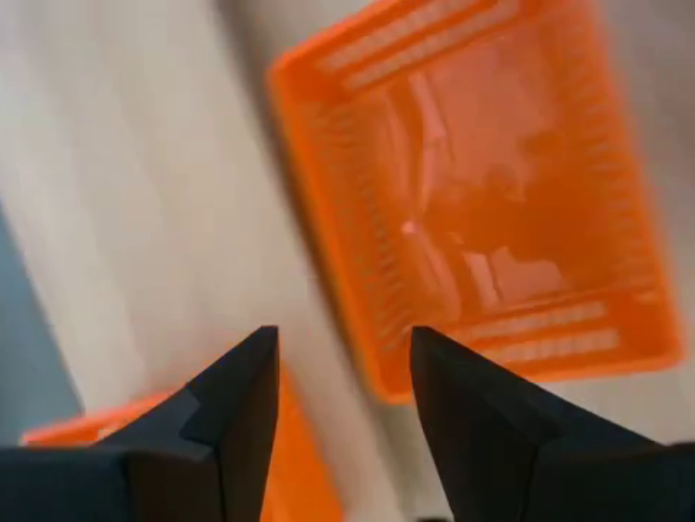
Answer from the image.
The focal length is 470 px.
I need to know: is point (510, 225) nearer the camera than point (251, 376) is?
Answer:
No
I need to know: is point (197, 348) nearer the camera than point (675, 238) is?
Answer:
No
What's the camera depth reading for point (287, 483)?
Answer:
The camera is 0.209m from point (287, 483).
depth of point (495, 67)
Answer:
About 0.217m from the camera.
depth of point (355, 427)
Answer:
Depth: 0.230m.
